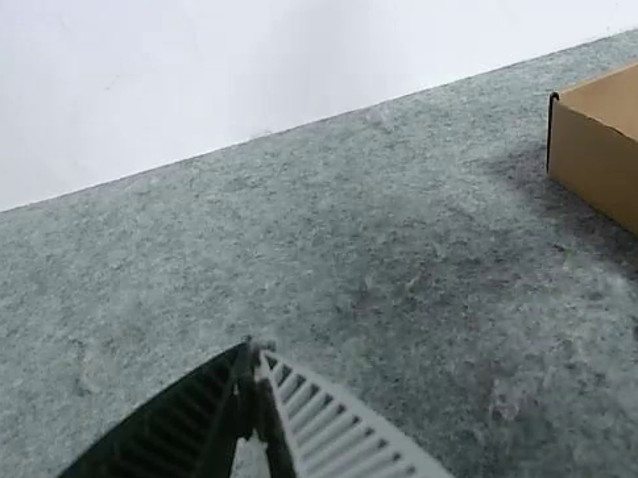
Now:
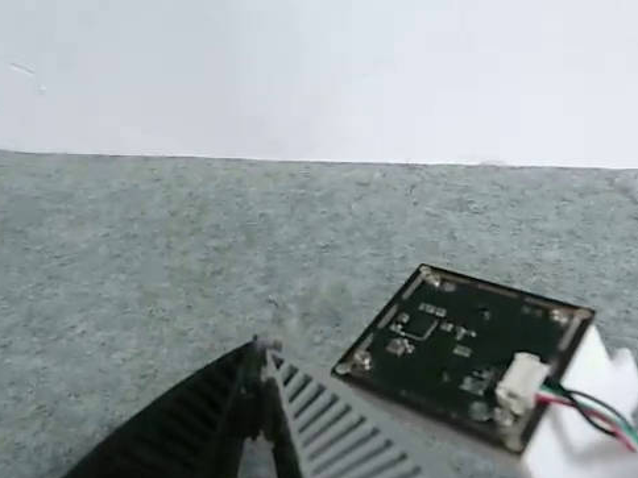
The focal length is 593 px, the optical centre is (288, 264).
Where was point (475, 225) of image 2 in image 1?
[255, 199]
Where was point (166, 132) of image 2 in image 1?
out of view
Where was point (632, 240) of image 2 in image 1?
[389, 167]
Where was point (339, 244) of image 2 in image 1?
[131, 260]
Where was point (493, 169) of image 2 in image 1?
[263, 140]
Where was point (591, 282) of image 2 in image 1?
[361, 217]
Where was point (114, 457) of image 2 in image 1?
on the gripper
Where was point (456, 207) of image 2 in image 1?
[235, 187]
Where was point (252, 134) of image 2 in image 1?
[20, 179]
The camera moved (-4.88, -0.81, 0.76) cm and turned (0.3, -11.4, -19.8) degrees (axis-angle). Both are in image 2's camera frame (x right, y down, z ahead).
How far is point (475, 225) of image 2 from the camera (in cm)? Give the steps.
Match in image 1: (255, 199)
Lens distortion: small
Without the rotation = (255, 199) rotated by (-0.3, 11.4, 19.8) degrees = (395, 214)
Shift in x = 395 - 475 = -80 px
Pixels from centre = 395 - 288 = 107 px
Depth = (focal length × move right - pixels from centre × move ahead) / shift = (593 × (-4.88) - 107 × 0.76) / (-80) = (-2893.84 - 81.32) / (-80) = -2975.16 / (-80) = 37.2 cm
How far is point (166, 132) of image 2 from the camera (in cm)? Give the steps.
Match in image 1: out of view, so can't triangulate
Estimated depth ≈ 48.2 cm
